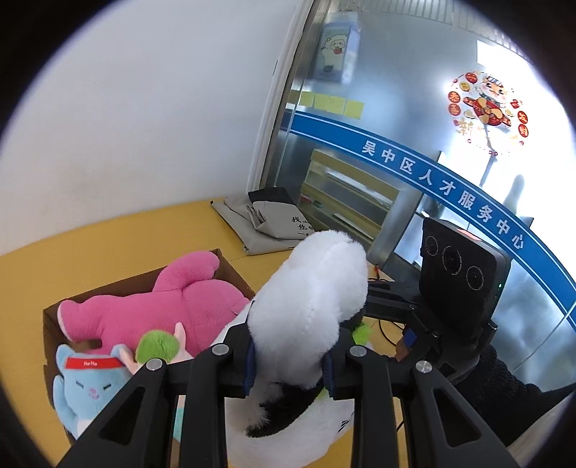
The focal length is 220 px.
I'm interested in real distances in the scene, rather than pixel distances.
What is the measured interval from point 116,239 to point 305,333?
0.71 metres

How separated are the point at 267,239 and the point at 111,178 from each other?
587mm

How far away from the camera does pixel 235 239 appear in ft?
2.34

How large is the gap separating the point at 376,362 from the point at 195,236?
2.261 feet

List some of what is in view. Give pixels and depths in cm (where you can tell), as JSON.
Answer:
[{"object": "pink plush", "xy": [161, 309], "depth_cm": 30.5}, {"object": "blue plush", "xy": [90, 382]}, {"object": "cardboard box", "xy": [230, 270], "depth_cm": 48.2}, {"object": "green tuft", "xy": [157, 347], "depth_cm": 21.6}, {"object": "folded grey bag", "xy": [262, 223], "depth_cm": 70.5}]

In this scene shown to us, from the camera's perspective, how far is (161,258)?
1.785 ft

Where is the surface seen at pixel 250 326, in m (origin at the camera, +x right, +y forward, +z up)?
(-0.017, 0.095, -0.035)

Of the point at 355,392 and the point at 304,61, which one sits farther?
the point at 304,61

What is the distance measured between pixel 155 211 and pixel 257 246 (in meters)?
0.43

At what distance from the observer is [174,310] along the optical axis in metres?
0.32

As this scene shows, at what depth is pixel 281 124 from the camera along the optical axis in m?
0.90

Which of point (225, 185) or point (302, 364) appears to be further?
point (225, 185)

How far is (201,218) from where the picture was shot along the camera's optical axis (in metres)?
0.76

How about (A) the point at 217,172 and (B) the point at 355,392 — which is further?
(A) the point at 217,172

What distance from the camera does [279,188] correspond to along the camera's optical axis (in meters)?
0.96

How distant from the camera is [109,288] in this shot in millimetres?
321

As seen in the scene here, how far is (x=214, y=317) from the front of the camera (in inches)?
13.28

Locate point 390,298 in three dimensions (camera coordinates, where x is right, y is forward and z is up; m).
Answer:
(0.097, 0.194, -0.047)
